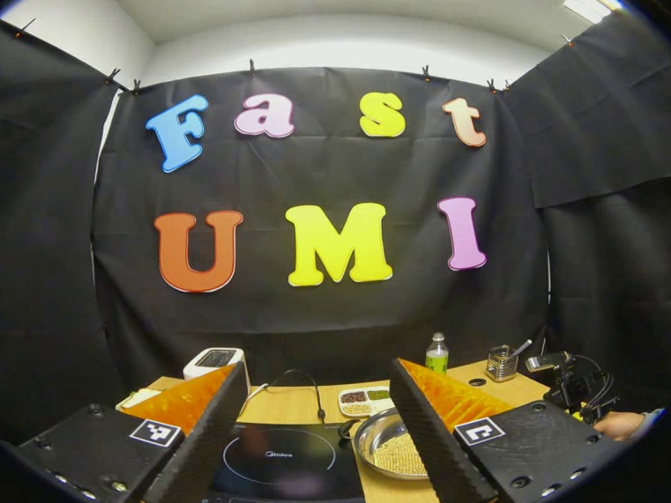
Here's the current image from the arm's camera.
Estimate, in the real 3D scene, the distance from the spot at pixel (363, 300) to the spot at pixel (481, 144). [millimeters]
approximately 975 mm

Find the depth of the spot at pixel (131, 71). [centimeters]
approximately 90.5 cm

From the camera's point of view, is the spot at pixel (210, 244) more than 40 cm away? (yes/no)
yes

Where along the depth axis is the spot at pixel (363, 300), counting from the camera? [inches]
approximately 36.5 in

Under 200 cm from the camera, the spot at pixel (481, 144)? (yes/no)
yes

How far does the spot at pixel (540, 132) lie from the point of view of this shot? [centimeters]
approximately 97.2 cm

